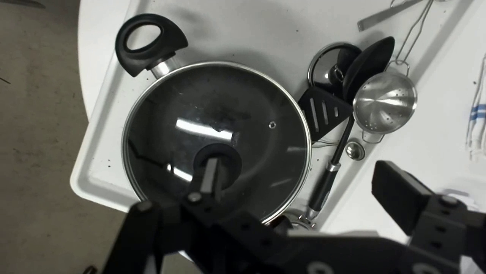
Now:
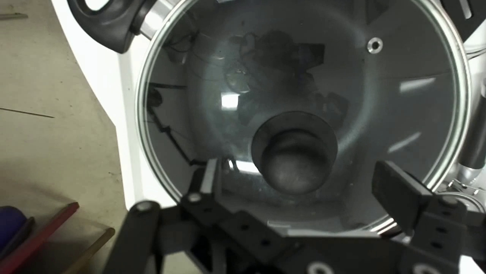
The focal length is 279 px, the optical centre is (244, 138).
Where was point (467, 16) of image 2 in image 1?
[322, 125]
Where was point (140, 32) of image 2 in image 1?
[151, 70]
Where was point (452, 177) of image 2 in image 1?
[302, 213]
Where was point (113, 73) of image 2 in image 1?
[103, 76]
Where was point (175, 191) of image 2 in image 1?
[131, 172]
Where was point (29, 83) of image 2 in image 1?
out of view
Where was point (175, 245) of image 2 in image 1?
on the gripper
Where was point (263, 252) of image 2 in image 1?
on the gripper
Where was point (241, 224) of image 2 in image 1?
on the gripper
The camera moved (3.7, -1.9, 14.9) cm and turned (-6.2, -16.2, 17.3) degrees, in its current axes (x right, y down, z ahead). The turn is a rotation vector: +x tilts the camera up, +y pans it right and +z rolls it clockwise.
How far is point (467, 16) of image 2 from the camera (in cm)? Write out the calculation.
Match in image 1: (322, 125)
Lens distortion: small
With the camera's turn undone = (322, 125) rotated by (6.2, 16.2, -17.3) degrees = (404, 52)
Shift in x = 404 − 467 = -63 px
Pixels from centre = 404 − 244 = 160 px
Depth = (focal length × move right − pixels from centre × move ahead) ÷ shift = (279 × 3.7 − 160 × 14.9) ÷ (-63) = (1032.3 − 2384) ÷ (-63) = -1351.7 ÷ (-63) = 21.5 cm
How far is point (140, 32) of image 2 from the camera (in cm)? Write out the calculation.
Match in image 1: (151, 70)
Lens distortion: small
With the camera's turn undone = (151, 70) rotated by (6.2, 16.2, -17.3) degrees = (211, 61)
Shift in x = 211 − 140 = 71 px
Pixels from centre = 211 − 244 = -33 px
Depth = (focal length × move right − pixels from centre × move ahead) ÷ shift = (279 × 3.7 − (-33) × 14.9) ÷ 71 = (1032.3 − (-491.7)) ÷ 71 = 1524 ÷ 71 = 21.5 cm
